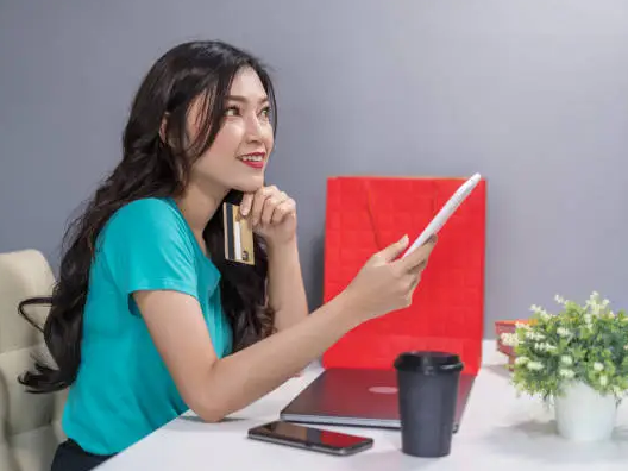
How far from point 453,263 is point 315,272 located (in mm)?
335

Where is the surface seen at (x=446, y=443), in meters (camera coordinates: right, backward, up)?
(0.15, -1.00, -0.23)

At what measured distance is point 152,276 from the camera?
122cm

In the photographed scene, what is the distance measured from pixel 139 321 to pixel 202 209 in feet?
0.72

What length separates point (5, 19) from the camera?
185 centimetres

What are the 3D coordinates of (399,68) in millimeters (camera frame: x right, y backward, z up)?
(164, -1732, 321)

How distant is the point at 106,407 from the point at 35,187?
67cm

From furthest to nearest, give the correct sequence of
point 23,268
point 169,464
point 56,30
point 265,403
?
point 56,30
point 23,268
point 265,403
point 169,464

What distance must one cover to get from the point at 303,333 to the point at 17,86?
101 centimetres

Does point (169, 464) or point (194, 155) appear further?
point (194, 155)

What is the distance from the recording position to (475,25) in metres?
1.70

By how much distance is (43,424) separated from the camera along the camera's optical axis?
149cm

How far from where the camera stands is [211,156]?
1388 millimetres

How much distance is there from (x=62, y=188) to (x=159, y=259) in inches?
27.7

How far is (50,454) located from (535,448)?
819mm

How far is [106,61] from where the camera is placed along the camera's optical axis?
1.83 m

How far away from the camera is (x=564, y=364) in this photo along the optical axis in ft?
3.47

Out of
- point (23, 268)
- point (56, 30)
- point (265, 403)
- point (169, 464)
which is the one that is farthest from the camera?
point (56, 30)

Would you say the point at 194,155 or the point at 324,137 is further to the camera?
the point at 324,137

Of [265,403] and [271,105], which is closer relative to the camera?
[265,403]

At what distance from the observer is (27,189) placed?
6.11 feet

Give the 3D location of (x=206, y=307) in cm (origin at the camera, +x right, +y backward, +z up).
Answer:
(-17, -142, -11)

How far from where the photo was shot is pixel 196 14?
180cm
